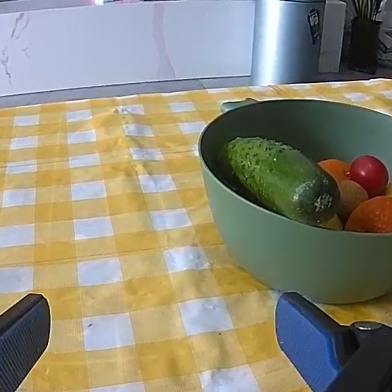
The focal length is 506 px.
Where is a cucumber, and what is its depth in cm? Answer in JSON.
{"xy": [278, 178], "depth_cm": 27.0}
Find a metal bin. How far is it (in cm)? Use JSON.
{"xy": [288, 28], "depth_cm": 163.1}
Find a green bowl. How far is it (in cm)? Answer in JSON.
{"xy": [322, 265], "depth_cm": 28.1}
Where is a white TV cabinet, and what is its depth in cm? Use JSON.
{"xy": [24, 49], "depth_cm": 170.8}
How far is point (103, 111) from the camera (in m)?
0.603
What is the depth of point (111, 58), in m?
1.802
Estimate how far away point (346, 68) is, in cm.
207.2
